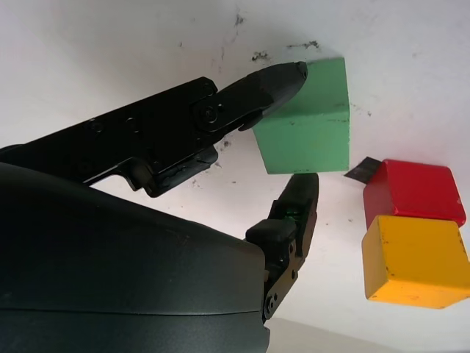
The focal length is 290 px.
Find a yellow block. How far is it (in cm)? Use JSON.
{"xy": [415, 260], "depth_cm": 17.3}
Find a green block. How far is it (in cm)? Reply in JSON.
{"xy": [304, 137], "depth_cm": 14.8}
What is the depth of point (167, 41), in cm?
16.9
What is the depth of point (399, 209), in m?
0.19
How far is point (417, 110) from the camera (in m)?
0.18
